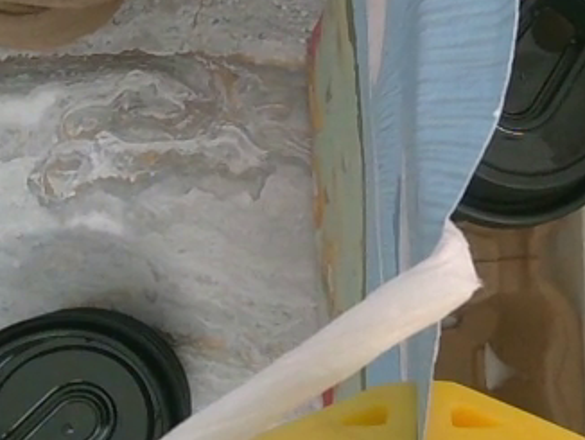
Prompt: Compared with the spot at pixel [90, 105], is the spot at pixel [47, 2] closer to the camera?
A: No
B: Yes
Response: B

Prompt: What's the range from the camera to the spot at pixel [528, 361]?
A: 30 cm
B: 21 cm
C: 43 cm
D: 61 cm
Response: A

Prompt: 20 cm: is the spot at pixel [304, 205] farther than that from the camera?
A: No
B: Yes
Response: B

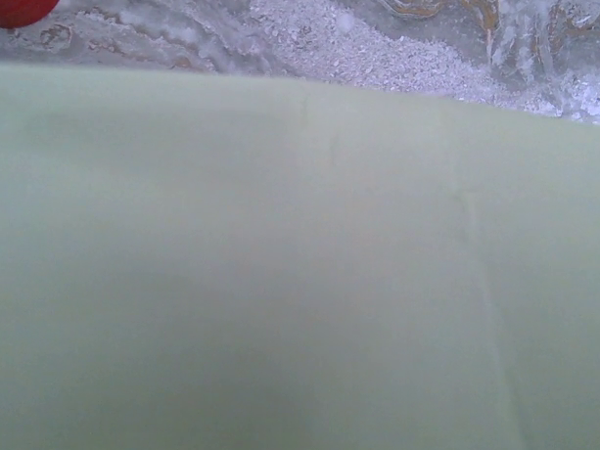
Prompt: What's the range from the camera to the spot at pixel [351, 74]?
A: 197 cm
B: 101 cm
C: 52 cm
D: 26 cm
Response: D

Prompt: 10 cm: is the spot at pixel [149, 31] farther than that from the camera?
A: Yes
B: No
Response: A

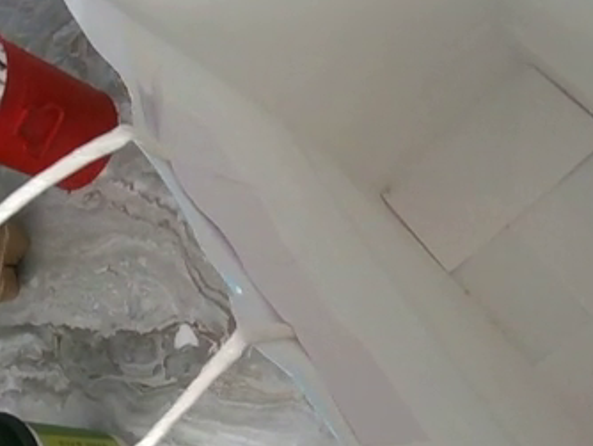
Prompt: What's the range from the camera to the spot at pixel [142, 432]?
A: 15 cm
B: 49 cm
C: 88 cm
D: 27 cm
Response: B

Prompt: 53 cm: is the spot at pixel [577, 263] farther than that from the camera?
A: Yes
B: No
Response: B

